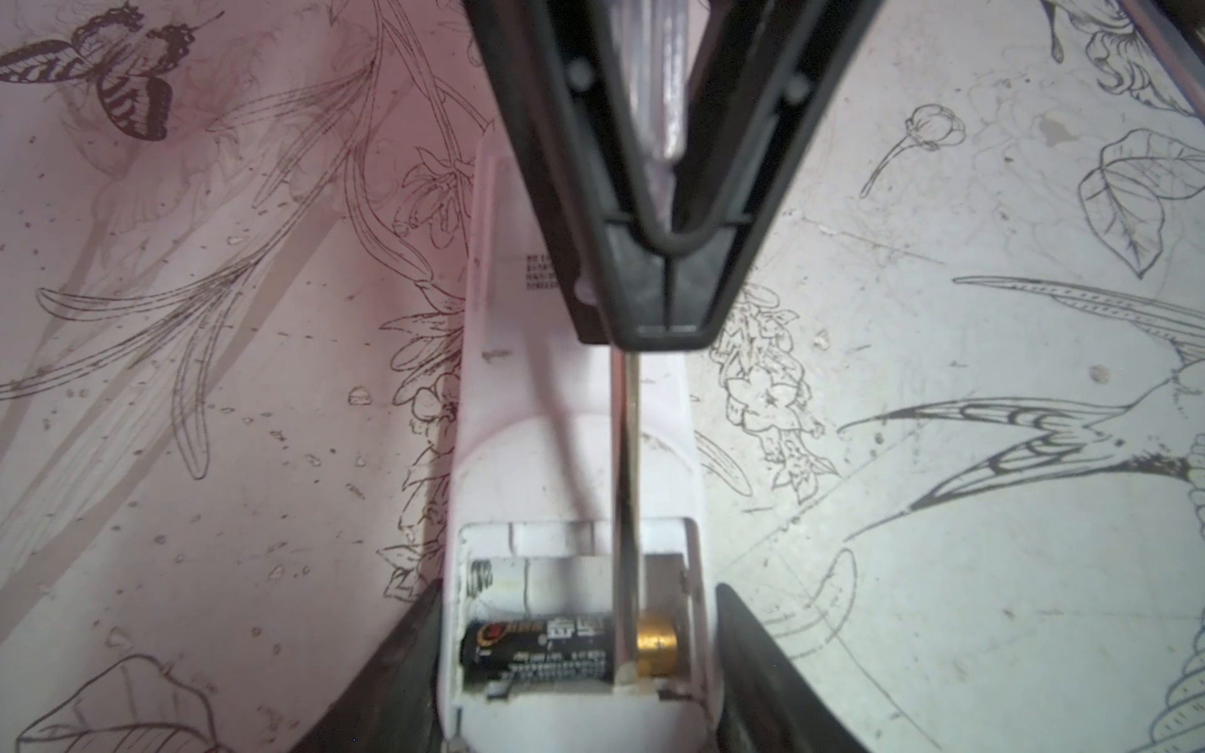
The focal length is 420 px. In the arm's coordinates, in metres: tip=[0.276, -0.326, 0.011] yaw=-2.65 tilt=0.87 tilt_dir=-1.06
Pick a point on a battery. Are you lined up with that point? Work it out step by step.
Battery: at (541, 646)
Going straight down, the gripper lands at: (575, 612)
Gap right in the image ~ -0.006 m
Gap up in the image ~ -0.005 m
Image right, in the arm's axes = (cos(yaw), sin(yaw)) = (cos(-2.65), sin(-2.65)) = (-0.882, -0.472)
Image up, in the arm's axes = (-sin(yaw), cos(yaw)) = (0.472, -0.882)
Move = gap right * image right + gap up * image up = -0.006 * (-0.882, -0.472) + (-0.005) * (0.472, -0.882) = (0.003, 0.007) m
New position = tip + move = (0.276, -0.326) + (0.003, 0.007) = (0.279, -0.319) m
Length of the move = sqrt(0.003**2 + 0.007**2) = 0.008 m
Lined up (within 0.02 m)? 0.008 < 0.02, so yes
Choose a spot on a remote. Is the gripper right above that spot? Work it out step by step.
Remote: at (562, 455)
Going straight down, the gripper lands at: (575, 612)
Gap right in the image ~ -0.002 m
Gap up in the image ~ 0.030 m
Image right, in the arm's axes = (cos(yaw), sin(yaw)) = (cos(-2.65), sin(-2.65)) = (-0.882, -0.472)
Image up, in the arm's axes = (-sin(yaw), cos(yaw)) = (0.472, -0.882)
Move = gap right * image right + gap up * image up = -0.002 * (-0.882, -0.472) + 0.030 * (0.472, -0.882) = (0.016, -0.026) m
New position = tip + move = (0.276, -0.326) + (0.016, -0.026) = (0.292, -0.352) m
Length of the move = sqrt(0.016**2 + (-0.026)**2) = 0.031 m
Lined up (within 0.02 m)? 0.031 >= 0.02, so no
